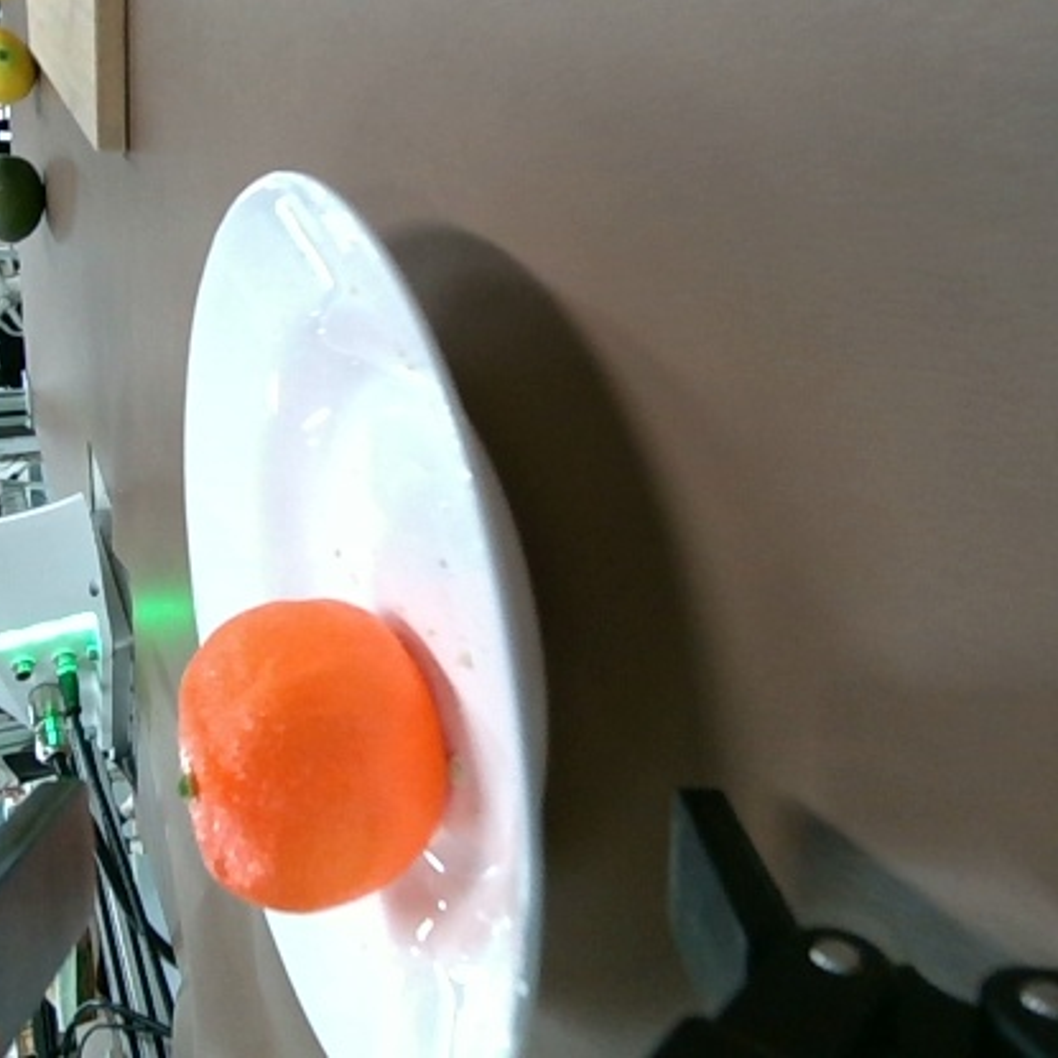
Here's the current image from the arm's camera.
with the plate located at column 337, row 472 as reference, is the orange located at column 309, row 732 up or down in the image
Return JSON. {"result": "down"}
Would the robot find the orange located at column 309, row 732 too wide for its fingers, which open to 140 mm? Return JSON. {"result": false}
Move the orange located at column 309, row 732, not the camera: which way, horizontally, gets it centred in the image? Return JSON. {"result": "right"}
